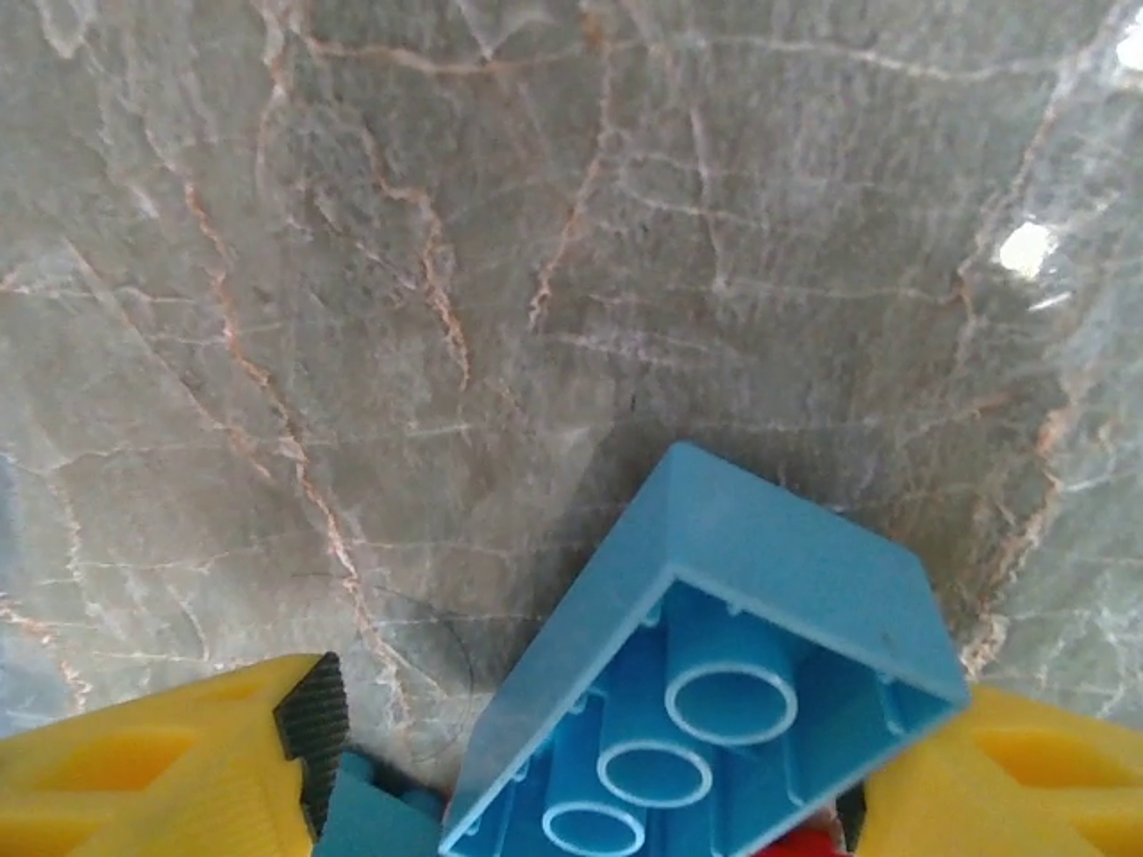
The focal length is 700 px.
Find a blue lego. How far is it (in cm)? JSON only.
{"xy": [743, 652], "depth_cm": 6.7}
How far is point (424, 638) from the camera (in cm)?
10.7
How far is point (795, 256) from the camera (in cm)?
6.7
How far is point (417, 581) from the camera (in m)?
0.10
